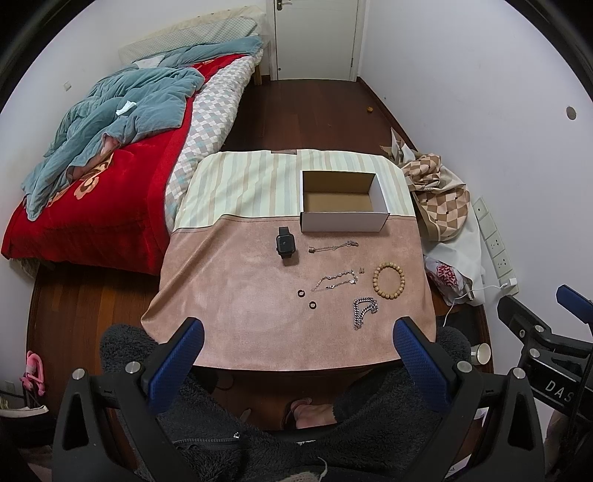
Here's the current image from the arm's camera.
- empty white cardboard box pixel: (343,221)
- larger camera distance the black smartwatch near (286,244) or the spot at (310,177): The spot at (310,177).
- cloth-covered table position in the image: (237,297)
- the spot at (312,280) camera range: 44 cm.
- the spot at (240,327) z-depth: 39 cm.
